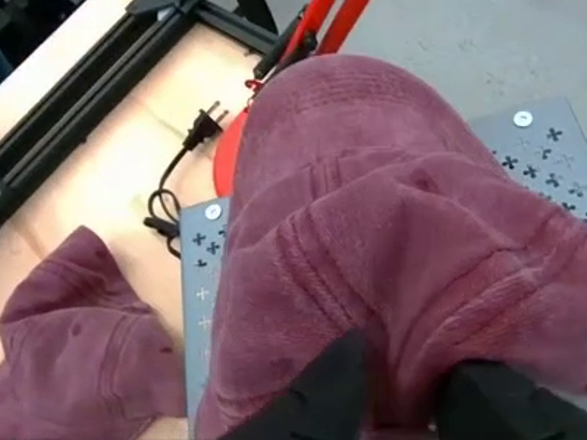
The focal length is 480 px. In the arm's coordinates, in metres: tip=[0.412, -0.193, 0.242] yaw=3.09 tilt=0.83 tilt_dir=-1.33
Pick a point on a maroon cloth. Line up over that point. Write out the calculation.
Maroon cloth: pixel (395, 244)
Going straight down, the gripper lands at: (394, 346)
Offset right in the picture: about 0.004 m
Offset up in the picture: about 0.019 m
Picture right, in the arm's axes = (cos(yaw), sin(yaw)) = (cos(3.09), sin(3.09)) = (-0.999, 0.052)
Picture up, in the arm's axes = (-sin(yaw), cos(yaw)) = (-0.052, -0.999)
Move = offset right * picture right + offset up * picture up = 0.004 * (-0.999, 0.052) + 0.019 * (-0.052, -0.999) = (-0.005, -0.019) m
Target = tip + move = (0.412, -0.193) + (-0.005, -0.019) = (0.407, -0.212) m
Length of the move = sqrt((-0.005)^2 + (-0.019)^2) = 0.01965 m
Lined up to begin with (within 0.02 m)? 0.01965 < 0.02, so yes
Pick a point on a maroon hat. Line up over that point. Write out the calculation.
Maroon hat: pixel (85, 380)
Going straight down, the gripper lands at: (394, 346)
Offset right in the picture: about -0.258 m
Offset up in the picture: about 0.035 m (measured in the arm's xy plane; from this camera angle, the point appears below the landing spot)
Picture right, in the arm's axes = (cos(yaw), sin(yaw)) = (cos(3.09), sin(3.09)) = (-0.999, 0.052)
Picture up, in the arm's axes = (-sin(yaw), cos(yaw)) = (-0.052, -0.999)
Move = offset right * picture right + offset up * picture up = -0.258 * (-0.999, 0.052) + 0.035 * (-0.052, -0.999) = (0.256, -0.048) m
Target = tip + move = (0.412, -0.193) + (0.256, -0.048) = (0.668, -0.241) m
Length of the move = sqrt(0.256^2 + (-0.048)^2) = 0.260 m
Lined up to begin with (within 0.02 m)? 0.260 >= 0.02, so no
